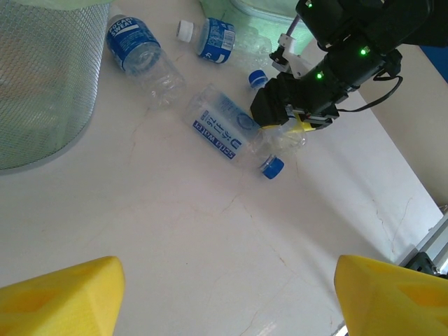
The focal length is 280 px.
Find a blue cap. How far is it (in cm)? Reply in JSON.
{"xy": [273, 169], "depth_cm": 39.6}
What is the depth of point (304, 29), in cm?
52.3
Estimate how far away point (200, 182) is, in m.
0.383
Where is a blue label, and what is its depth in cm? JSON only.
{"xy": [129, 31], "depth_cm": 36.4}
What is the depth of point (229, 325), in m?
0.321
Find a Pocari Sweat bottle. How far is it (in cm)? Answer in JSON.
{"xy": [138, 55], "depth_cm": 36.5}
